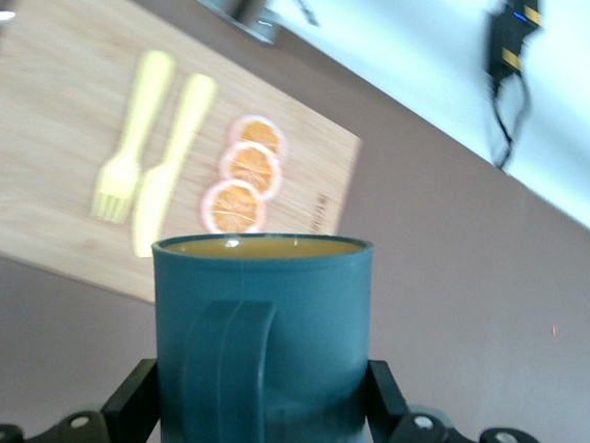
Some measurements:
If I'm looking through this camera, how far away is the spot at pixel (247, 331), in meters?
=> 0.096 m
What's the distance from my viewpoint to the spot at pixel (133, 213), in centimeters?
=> 32.5 cm
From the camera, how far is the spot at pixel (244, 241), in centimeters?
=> 19.0 cm
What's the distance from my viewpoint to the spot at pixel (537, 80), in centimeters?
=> 63.6 cm
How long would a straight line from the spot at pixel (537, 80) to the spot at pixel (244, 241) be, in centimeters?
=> 64.3 cm
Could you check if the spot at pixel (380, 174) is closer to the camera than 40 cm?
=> no
